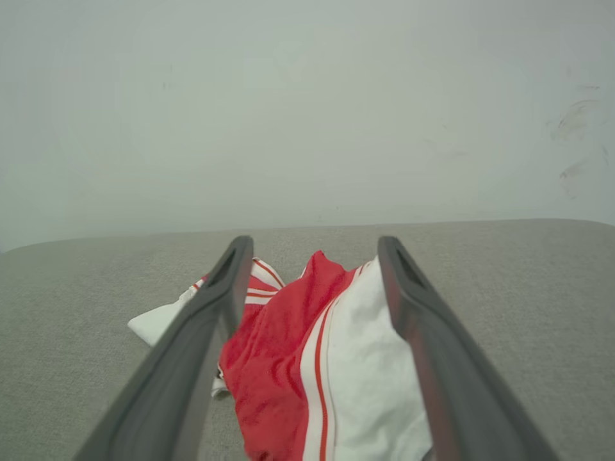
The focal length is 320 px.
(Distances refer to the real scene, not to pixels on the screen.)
How far do you reckon the spot at (410, 307) is from the spot at (405, 304)?

2 millimetres.

How far do you reckon the spot at (18, 205) is from the spot at (91, 93)?

440 millimetres.

How far do you reckon the spot at (295, 260) is from the spot at (483, 176)?

427 millimetres.

